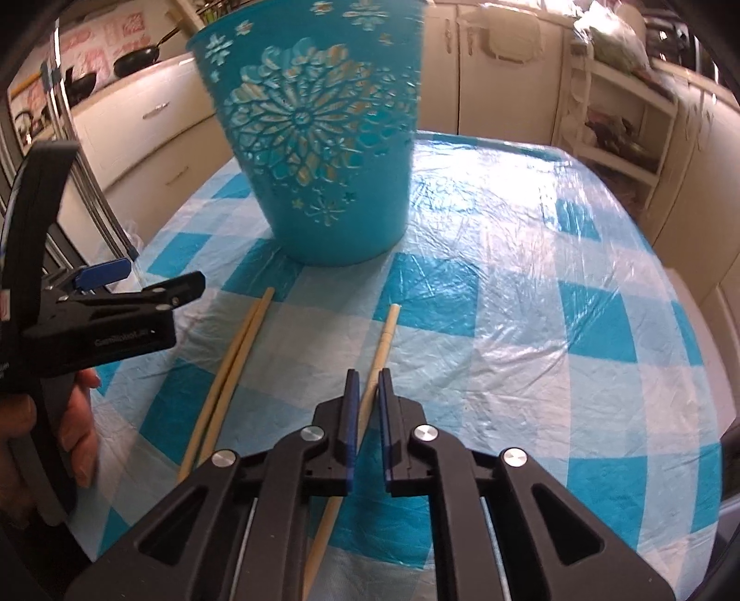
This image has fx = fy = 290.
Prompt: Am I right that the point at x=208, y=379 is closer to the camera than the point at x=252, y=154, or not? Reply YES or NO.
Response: NO.

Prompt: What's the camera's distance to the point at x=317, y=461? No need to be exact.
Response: The distance from the camera to the point at x=317, y=461 is 7 centimeters.

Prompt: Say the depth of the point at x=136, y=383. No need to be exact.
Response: The camera is separated from the point at x=136, y=383 by 15 centimeters.

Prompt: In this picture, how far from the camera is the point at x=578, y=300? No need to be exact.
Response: Relative to the camera, the point at x=578, y=300 sits at a depth of 16 centimeters.

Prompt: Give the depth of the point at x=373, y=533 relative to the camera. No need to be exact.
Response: The camera is separated from the point at x=373, y=533 by 10 centimeters.

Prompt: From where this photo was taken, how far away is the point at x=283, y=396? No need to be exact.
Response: The range from the camera to the point at x=283, y=396 is 14 centimeters.

